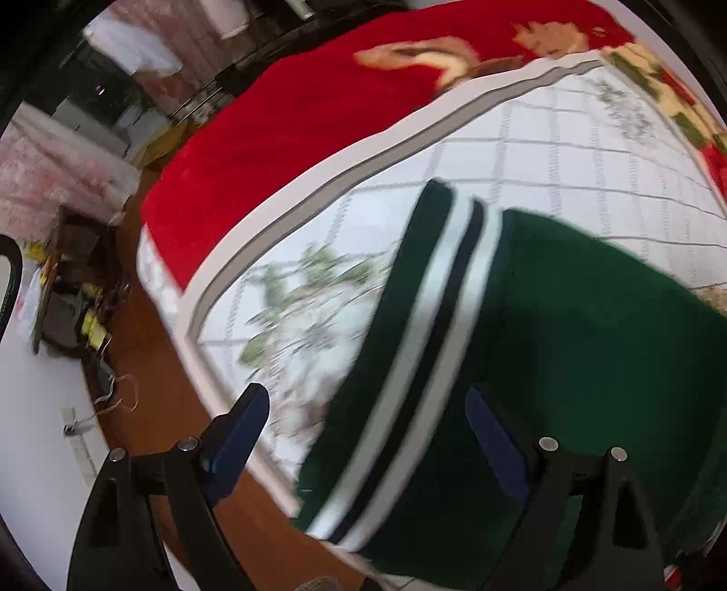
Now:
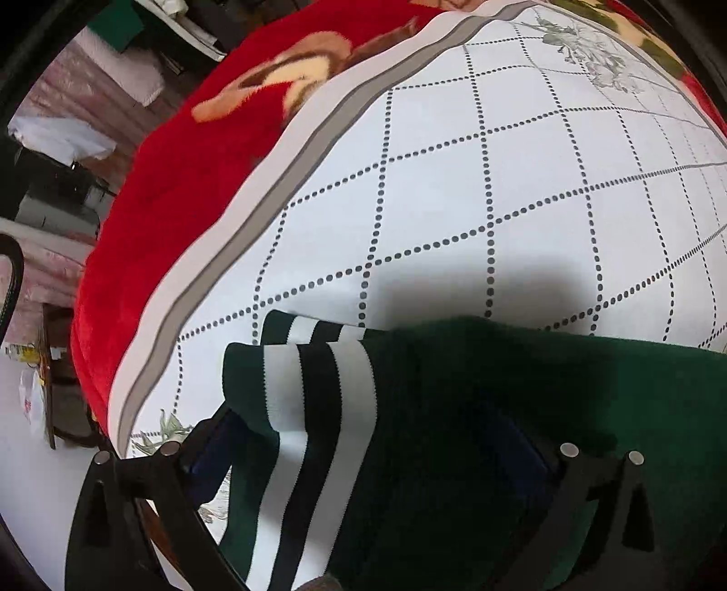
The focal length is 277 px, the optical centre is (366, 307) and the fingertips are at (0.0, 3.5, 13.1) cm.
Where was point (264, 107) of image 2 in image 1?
[420, 76]
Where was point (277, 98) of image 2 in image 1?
[432, 75]
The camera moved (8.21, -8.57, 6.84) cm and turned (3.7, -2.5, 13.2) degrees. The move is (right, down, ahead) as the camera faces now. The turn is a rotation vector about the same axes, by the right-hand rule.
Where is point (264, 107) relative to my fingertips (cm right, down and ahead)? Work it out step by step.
Match in image 1: (420, 76)
Lens distortion: too large to triangulate
Depth by eye ≈ 14.0 cm
Right of the camera ≈ -6.8 cm
Down from the camera ≈ -13.4 cm
From the fingertips = (right, down, depth) - fingertips = (-6.8, -13.4, 14.0) - (0.0, 3.5, 13.1) = (-6.8, -16.9, 0.9) cm
Is that point where the fingertips would close? no
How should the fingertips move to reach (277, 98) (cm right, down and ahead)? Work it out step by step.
Match in image 1: (432, 75)
Lens distortion: too large to triangulate
Depth by eye ≈ 13.9 cm
Right of the camera ≈ -6.0 cm
Down from the camera ≈ -14.0 cm
From the fingertips = (right, down, depth) - fingertips = (-6.0, -14.0, 13.9) - (0.0, 3.5, 13.1) = (-6.0, -17.5, 0.8) cm
Is that point where the fingertips would close? no
